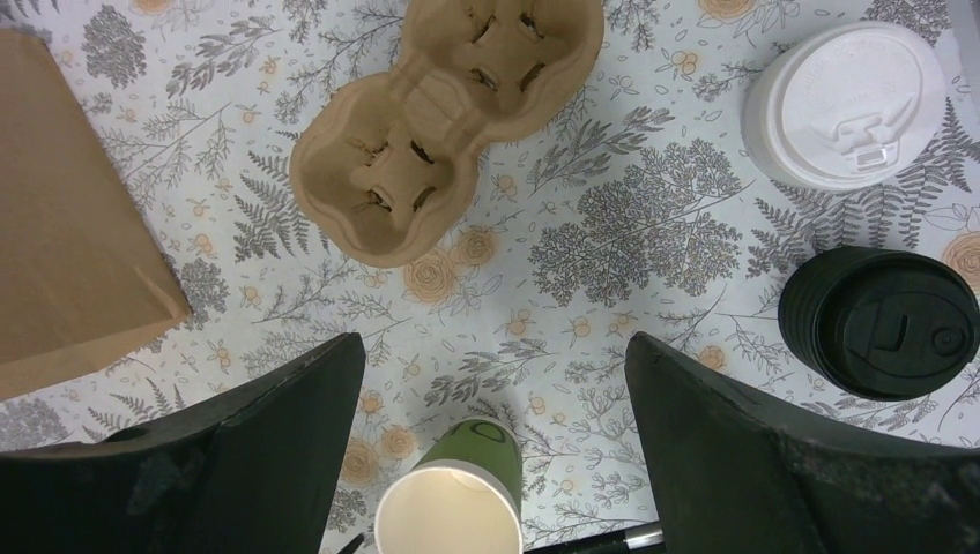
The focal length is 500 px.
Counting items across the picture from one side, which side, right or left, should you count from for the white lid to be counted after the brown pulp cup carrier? Left
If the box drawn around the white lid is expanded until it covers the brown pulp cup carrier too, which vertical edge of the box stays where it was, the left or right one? Right
